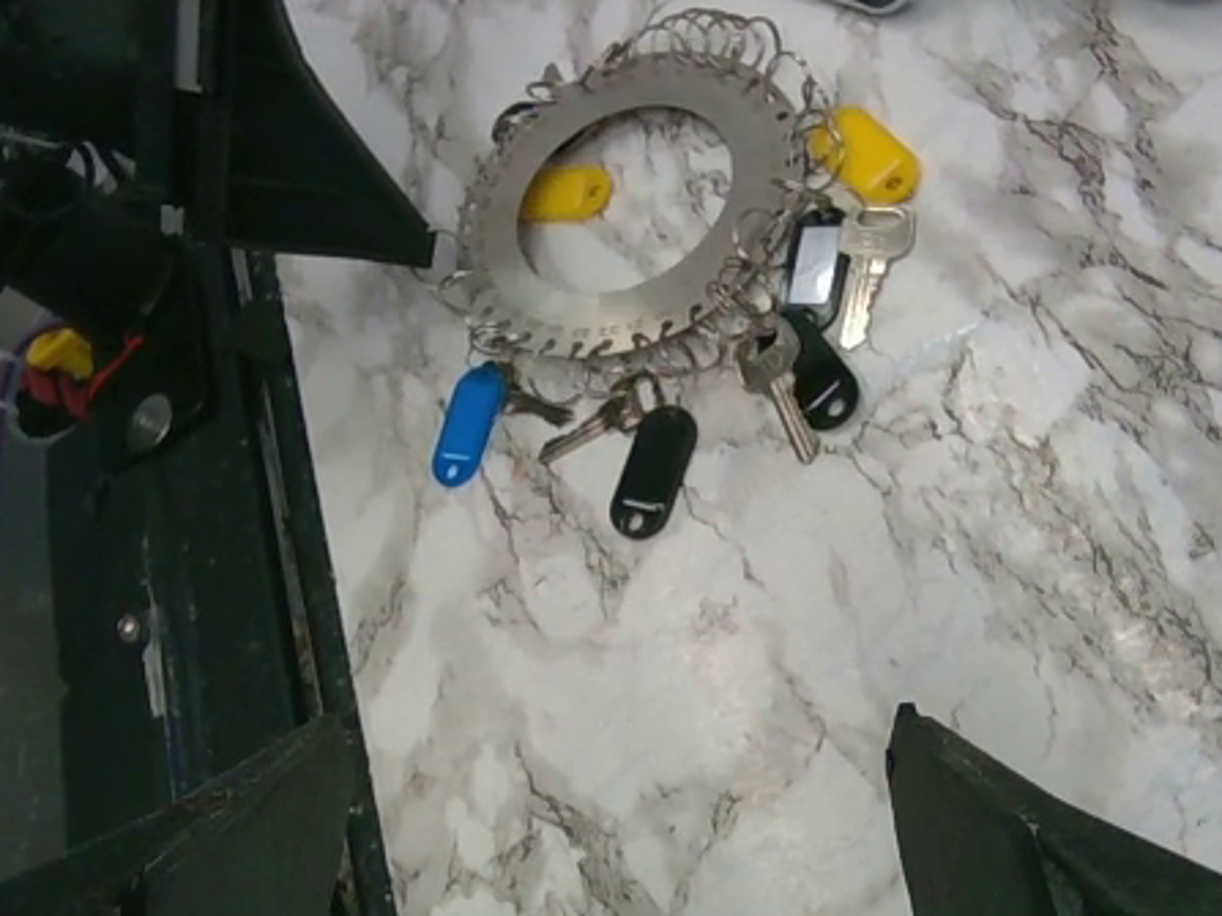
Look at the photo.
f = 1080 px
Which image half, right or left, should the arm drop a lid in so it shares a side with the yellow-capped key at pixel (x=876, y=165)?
right

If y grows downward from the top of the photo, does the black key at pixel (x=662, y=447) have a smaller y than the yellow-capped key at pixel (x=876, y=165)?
no

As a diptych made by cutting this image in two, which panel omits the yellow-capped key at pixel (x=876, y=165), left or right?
left

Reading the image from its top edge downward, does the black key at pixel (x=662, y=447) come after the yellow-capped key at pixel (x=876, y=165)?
yes

